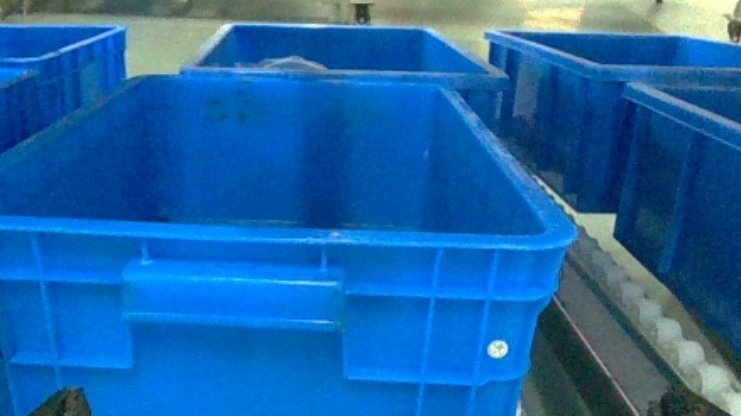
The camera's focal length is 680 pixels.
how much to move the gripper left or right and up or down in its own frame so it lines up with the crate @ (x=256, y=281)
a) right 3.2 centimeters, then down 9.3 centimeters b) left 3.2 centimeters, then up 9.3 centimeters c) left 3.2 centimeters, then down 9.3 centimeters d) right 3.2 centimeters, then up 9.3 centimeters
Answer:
c
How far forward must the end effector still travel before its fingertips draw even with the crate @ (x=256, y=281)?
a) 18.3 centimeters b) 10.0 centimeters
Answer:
a
